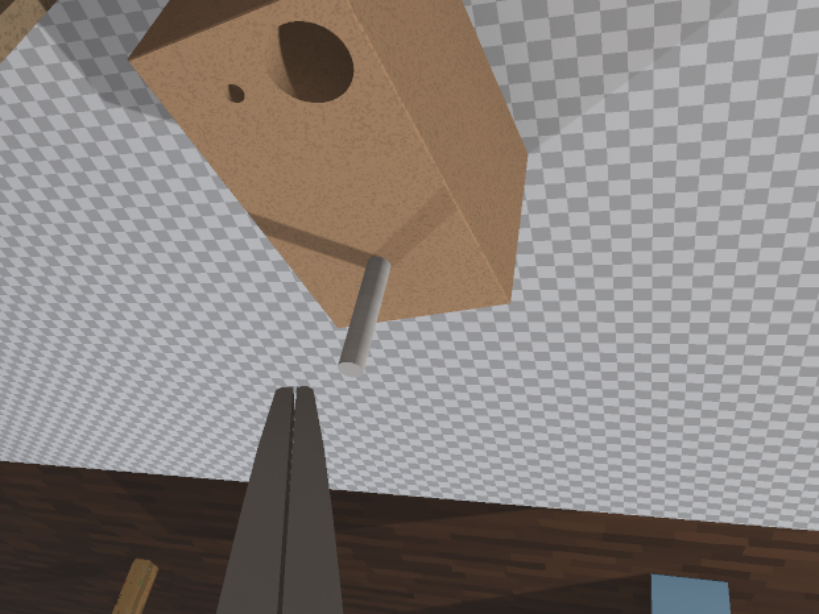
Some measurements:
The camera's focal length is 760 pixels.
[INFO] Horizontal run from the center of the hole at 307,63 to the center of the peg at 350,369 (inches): 3.1
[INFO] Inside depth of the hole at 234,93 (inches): 0.2
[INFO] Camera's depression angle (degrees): 38
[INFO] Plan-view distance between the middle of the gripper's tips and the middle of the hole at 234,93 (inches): 1.7
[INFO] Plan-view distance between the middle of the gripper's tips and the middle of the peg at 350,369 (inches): 2.4
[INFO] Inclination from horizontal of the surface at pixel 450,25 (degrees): 90
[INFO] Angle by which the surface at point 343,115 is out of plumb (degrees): 90
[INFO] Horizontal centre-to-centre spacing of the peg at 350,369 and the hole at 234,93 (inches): 3.0
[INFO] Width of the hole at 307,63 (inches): 1.0
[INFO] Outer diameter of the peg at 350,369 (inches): 0.3
